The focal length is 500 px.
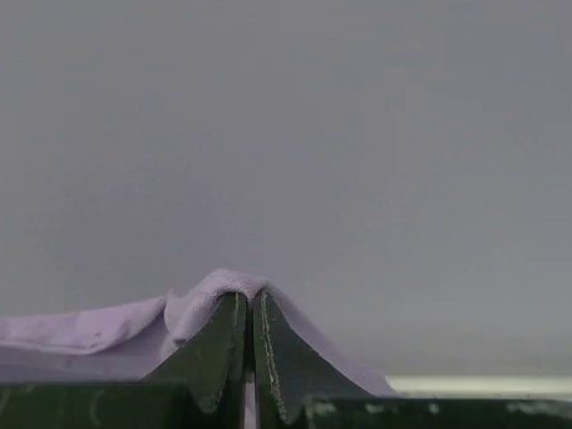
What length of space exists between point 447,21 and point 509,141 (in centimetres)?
11.5

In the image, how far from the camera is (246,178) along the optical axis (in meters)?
0.46

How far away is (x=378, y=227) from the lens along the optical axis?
1.586ft

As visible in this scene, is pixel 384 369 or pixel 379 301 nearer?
pixel 379 301

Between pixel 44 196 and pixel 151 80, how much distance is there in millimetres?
205

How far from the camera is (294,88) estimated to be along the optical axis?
1.275 feet

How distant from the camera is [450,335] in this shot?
59.6 cm

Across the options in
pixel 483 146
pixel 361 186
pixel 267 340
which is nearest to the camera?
pixel 267 340

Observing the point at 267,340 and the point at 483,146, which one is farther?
the point at 483,146

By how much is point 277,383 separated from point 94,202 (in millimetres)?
476

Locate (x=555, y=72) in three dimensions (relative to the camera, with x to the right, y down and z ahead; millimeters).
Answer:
(186, -98, 357)

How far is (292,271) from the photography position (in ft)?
1.80

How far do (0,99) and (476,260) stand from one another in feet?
1.55

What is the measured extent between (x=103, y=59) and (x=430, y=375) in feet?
1.80

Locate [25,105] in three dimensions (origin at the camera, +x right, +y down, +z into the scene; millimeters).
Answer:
(-233, -97, 430)

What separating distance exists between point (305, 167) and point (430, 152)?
0.346ft

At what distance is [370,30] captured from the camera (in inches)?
13.81

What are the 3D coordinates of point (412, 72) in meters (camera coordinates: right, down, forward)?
(0.091, -0.103, 0.368)

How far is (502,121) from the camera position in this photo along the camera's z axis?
0.39 metres

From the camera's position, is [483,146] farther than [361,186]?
No

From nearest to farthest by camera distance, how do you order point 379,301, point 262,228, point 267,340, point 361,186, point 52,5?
point 267,340 < point 52,5 < point 361,186 < point 262,228 < point 379,301

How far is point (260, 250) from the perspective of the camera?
0.53 meters

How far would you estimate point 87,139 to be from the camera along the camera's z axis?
44.8 cm
